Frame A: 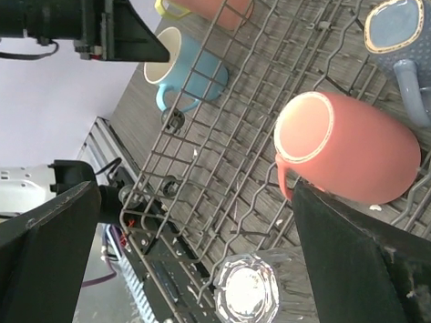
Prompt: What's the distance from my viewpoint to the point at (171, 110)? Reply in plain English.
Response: Looking through the camera, the point at (171, 110) is about 45.0 cm away.

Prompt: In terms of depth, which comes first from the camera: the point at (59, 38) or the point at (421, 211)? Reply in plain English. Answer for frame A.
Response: Of the point at (59, 38) and the point at (421, 211), nearest the camera position is the point at (421, 211).

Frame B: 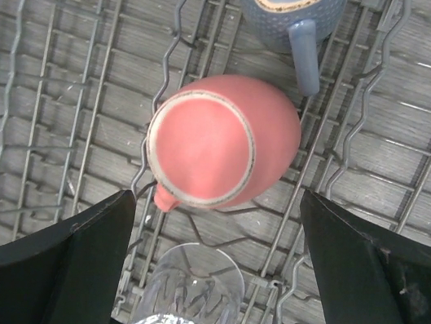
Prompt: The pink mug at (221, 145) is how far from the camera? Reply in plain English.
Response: In camera coordinates, the pink mug at (221, 145) has a depth of 15.1 cm.

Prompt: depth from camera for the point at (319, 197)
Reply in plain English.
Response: The depth of the point at (319, 197) is 12.9 cm.

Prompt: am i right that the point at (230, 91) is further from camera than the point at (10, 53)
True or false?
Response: False.

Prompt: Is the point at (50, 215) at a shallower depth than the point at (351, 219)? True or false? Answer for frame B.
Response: False.

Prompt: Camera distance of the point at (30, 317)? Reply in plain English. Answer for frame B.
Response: The point at (30, 317) sits 7.4 cm from the camera.

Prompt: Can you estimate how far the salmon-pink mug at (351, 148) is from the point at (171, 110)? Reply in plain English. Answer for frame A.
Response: As the crow flies, the point at (171, 110) to the salmon-pink mug at (351, 148) is 25.1 cm.

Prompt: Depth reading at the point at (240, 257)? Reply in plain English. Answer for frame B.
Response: The distance between the lens and the point at (240, 257) is 28.1 cm.

